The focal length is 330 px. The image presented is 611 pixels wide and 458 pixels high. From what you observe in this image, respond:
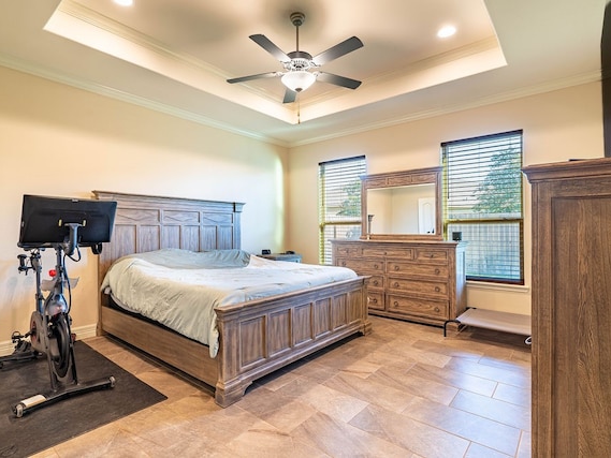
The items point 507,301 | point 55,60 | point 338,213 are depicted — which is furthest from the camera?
point 338,213

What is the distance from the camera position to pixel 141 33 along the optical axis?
3353 millimetres

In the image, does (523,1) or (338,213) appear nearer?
(523,1)

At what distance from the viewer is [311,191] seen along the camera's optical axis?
6042 mm

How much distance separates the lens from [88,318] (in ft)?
12.6

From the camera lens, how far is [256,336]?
8.57 feet

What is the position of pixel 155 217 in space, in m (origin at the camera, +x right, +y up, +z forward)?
(-1.93, 0.15, 4.28)

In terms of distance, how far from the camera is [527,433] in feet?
6.50

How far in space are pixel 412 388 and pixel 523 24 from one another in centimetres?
308

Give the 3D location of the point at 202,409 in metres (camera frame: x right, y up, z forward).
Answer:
(-0.71, -1.24, 2.30)

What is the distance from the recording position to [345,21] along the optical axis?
3.15 metres

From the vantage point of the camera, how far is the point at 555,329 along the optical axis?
1041mm

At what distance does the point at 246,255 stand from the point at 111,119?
2334 mm

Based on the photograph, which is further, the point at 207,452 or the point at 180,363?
the point at 180,363

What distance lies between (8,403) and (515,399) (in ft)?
11.9

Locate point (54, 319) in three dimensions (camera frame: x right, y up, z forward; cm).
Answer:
(-182, -65, 243)

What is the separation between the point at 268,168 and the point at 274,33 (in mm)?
2795

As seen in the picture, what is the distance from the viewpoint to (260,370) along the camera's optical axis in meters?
2.62

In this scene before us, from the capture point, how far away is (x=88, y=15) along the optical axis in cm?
303

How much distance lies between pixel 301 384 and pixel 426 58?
12.2 ft

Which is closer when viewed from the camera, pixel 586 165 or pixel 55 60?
pixel 586 165

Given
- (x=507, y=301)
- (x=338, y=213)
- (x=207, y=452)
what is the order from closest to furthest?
(x=207, y=452) < (x=507, y=301) < (x=338, y=213)

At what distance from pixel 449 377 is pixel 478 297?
1909mm
